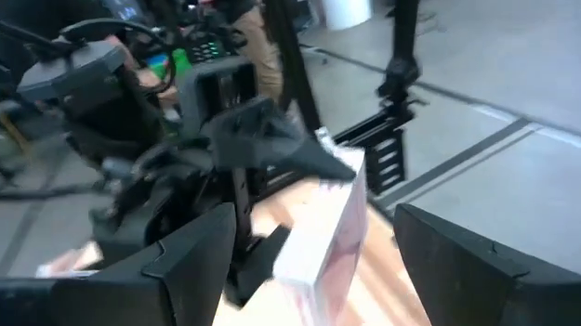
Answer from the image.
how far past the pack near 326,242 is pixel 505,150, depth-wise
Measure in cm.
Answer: 163.6 cm
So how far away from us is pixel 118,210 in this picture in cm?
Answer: 16.1 cm
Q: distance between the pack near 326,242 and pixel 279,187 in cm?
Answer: 61.4 cm
